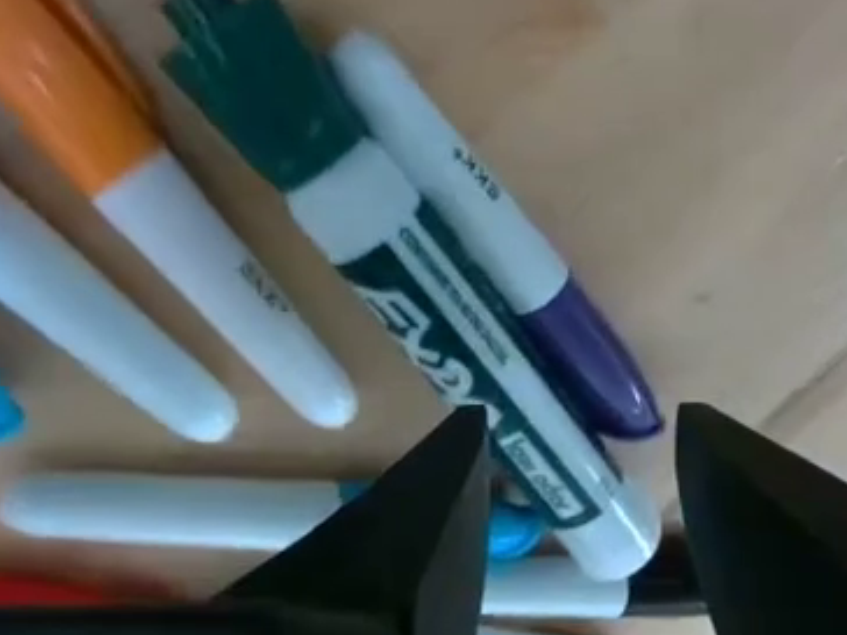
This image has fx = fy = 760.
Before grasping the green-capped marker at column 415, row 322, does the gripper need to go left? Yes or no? yes
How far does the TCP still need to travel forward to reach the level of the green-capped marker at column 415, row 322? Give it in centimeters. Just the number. 1.2
